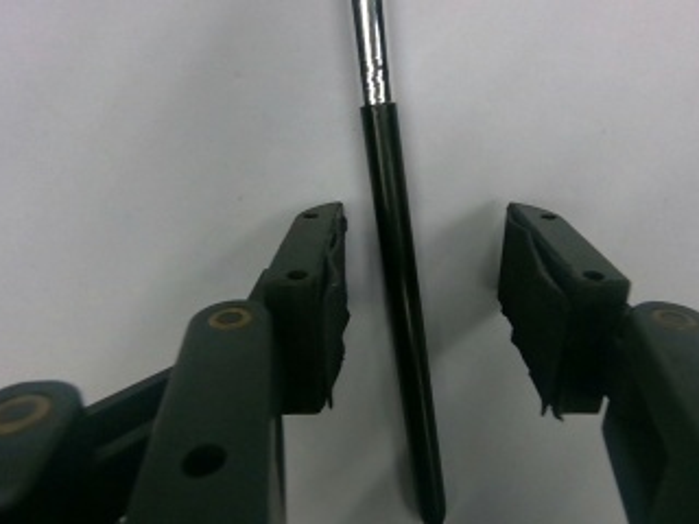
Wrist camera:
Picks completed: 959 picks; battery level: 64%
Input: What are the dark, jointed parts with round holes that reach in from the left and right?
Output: They are the fingers of a gripper.
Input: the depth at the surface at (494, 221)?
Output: Estimated at 10.8 cm.
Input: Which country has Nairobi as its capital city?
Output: Kenya
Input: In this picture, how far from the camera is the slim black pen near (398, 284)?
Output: It's about 10.8 cm away.
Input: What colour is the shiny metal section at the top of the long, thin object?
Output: The shiny metal section is silver.
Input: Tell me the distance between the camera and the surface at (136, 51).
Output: Around 10.4 cm.
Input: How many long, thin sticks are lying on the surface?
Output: There is one long, thin stick lying on the surface.
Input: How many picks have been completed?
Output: 959 picks
